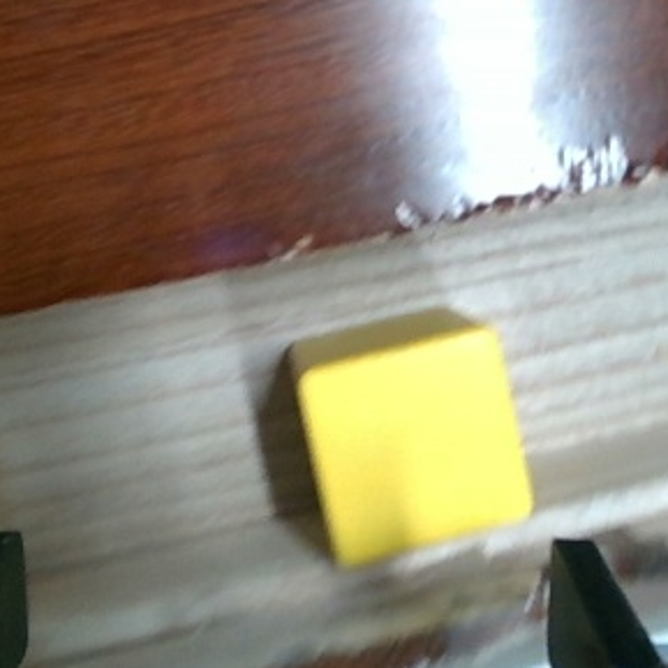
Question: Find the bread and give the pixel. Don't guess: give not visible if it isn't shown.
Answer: not visible

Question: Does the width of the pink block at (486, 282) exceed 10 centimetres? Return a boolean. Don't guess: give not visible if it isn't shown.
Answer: not visible

